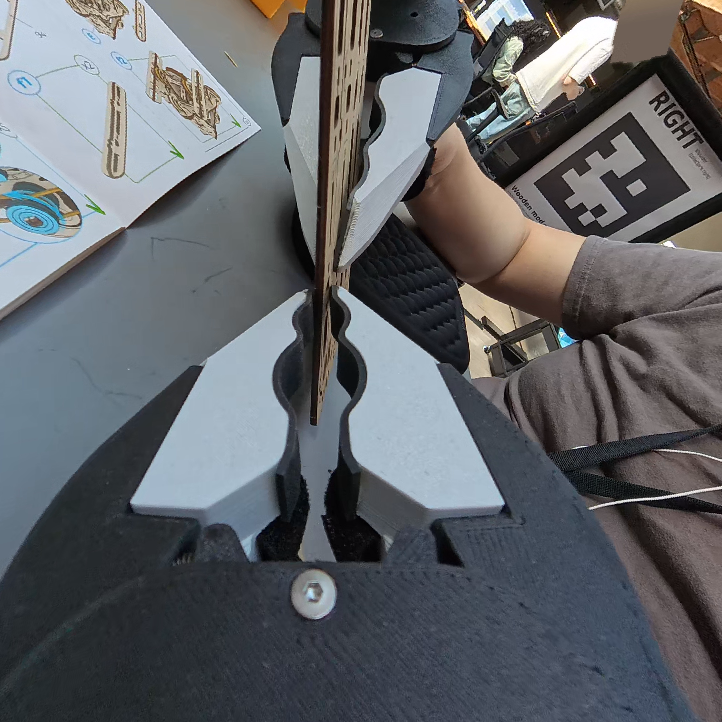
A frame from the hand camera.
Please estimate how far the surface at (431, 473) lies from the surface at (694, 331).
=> Best guess: 384 millimetres.
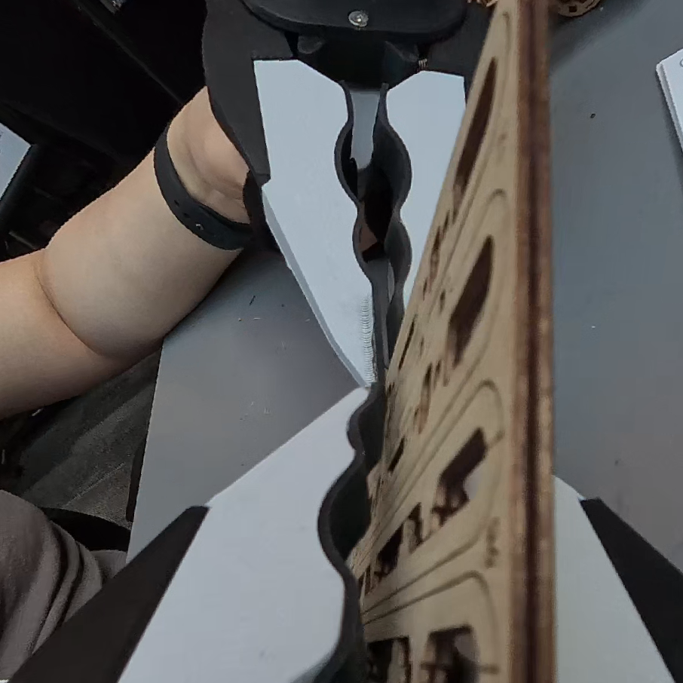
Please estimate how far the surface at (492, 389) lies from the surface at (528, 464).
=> Best guess: 10 millimetres.
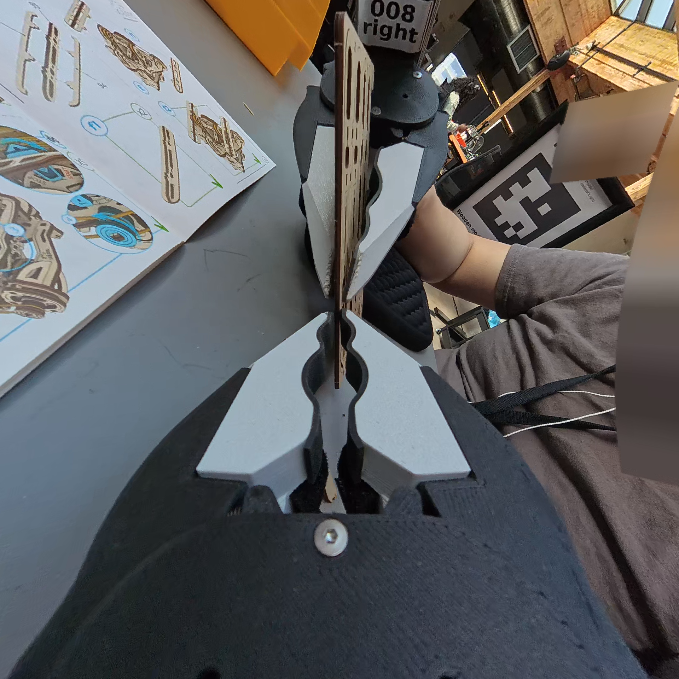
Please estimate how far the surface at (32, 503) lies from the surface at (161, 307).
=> Best guess: 81 millimetres.
